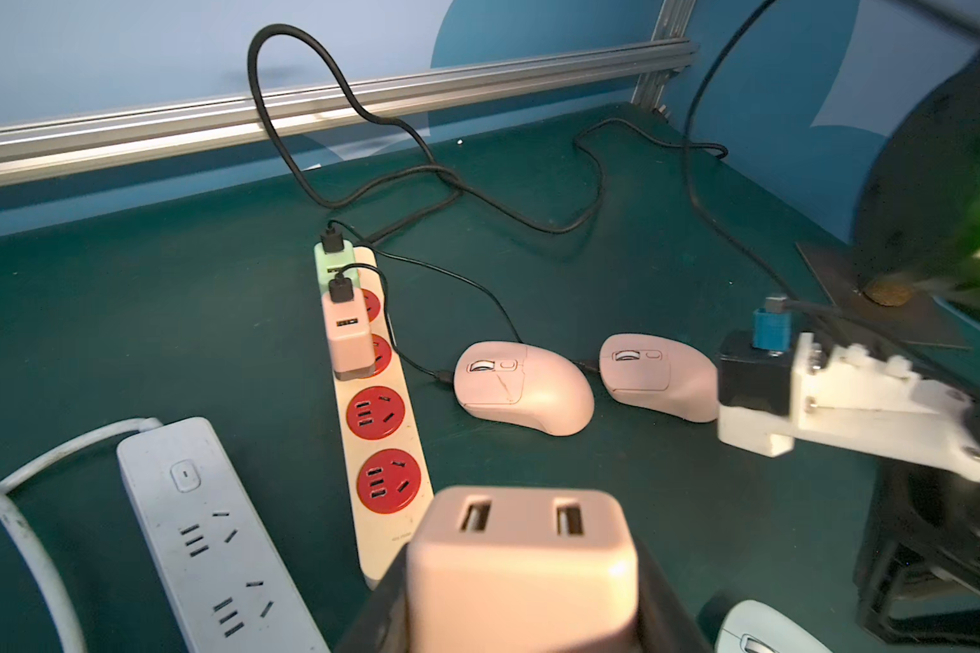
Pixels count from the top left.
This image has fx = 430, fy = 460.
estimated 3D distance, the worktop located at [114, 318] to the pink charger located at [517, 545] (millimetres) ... 383
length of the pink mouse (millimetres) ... 102
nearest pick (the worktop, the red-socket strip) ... red-socket strip
